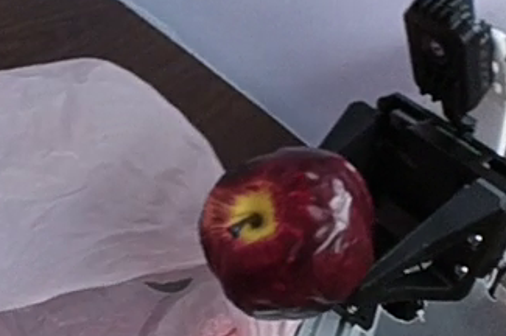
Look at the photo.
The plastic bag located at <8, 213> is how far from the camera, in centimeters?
Close to 24.0 centimeters.
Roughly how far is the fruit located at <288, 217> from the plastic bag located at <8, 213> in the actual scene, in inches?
Somewhere around 5.4 inches.
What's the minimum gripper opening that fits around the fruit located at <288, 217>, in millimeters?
Close to 65 millimeters.
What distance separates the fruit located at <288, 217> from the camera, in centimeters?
Roughly 18.0 centimeters.
